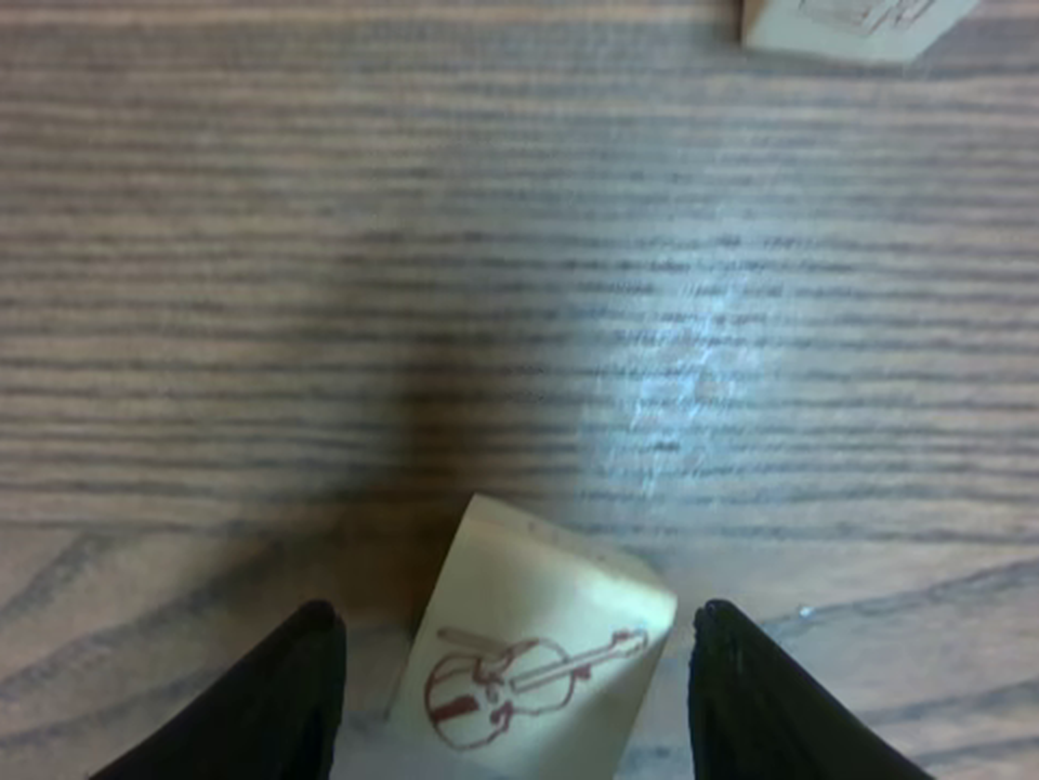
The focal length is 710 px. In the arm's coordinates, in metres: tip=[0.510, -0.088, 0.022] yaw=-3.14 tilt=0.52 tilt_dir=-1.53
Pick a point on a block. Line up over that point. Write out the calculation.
Block: pixel (544, 629)
Spot straight below the gripper: (500, 640)
Gap right in the image ~ 0.005 m
Gap up in the image ~ 0.003 m
Image right, in the arm's axes = (cos(yaw), sin(yaw)) = (cos(-3.14), sin(-3.14)) = (-1.000, -0.002)
Image up, in the arm's axes = (-sin(yaw), cos(yaw)) = (0.002, -1.000)
Move = gap right * image right + gap up * image up = 0.005 * (-1.000, -0.002) + 0.003 * (0.002, -1.000) = (-0.005, -0.003) m
Target = tip + move = (0.510, -0.088) + (-0.005, -0.003) = (0.505, -0.091) m
Distance to move = sqrt((-0.005)**2 + (-0.003)**2) = 0.006 m
Lined up to begin with (within 0.02 m)? 0.006 < 0.02, so yes
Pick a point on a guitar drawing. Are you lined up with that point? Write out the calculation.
Guitar drawing: pixel (496, 681)
Spot straight below the gripper: (500, 640)
Gap right in the image ~ -0.001 m
Gap up in the image ~ -0.004 m
Image right, in the arm's axes = (cos(yaw), sin(yaw)) = (cos(-3.14), sin(-3.14)) = (-1.000, -0.002)
Image up, in the arm's axes = (-sin(yaw), cos(yaw)) = (0.002, -1.000)
Move = gap right * image right + gap up * image up = -0.001 * (-1.000, -0.002) + (-0.004) * (0.002, -1.000) = (0.001, 0.004) m
Target = tip + move = (0.510, -0.088) + (0.001, 0.004) = (0.511, -0.084) m
Distance to move = sqrt(0.001**2 + 0.004**2) = 0.004 m
Lined up (within 0.02 m)? 0.004 < 0.02, so yes
